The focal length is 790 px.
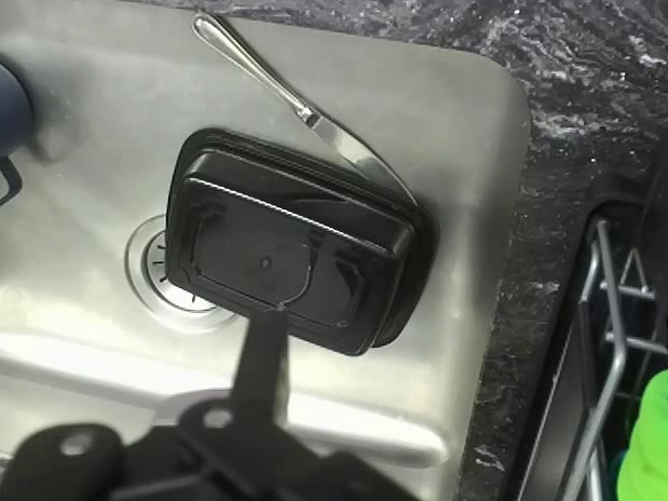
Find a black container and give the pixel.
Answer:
(275, 254)

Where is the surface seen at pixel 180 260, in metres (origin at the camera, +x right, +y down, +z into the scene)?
(-0.129, 0.009, 0.672)

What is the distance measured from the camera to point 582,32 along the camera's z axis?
0.401m

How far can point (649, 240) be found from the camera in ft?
1.096

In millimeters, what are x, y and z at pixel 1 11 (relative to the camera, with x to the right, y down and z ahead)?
(-260, -187, 628)

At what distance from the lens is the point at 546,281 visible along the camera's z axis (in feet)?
1.520

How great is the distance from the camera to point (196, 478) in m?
0.112

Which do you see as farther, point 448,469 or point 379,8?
point 448,469

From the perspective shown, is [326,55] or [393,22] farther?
[326,55]

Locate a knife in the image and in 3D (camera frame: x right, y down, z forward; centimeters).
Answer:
[264, 75], at (-5.2, -13.4, 60.5)

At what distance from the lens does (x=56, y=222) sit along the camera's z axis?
0.716 meters

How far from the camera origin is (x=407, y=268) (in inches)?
24.93

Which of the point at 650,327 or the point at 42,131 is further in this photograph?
the point at 42,131

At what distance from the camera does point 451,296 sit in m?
0.659

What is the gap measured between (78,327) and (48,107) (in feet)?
0.729

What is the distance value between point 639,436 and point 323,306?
417 millimetres

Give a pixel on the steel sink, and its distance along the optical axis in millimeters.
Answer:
[104,59], 630 millimeters

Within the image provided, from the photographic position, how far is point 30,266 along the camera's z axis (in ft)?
2.455

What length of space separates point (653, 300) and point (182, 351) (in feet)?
1.695

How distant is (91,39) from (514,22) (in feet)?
1.177
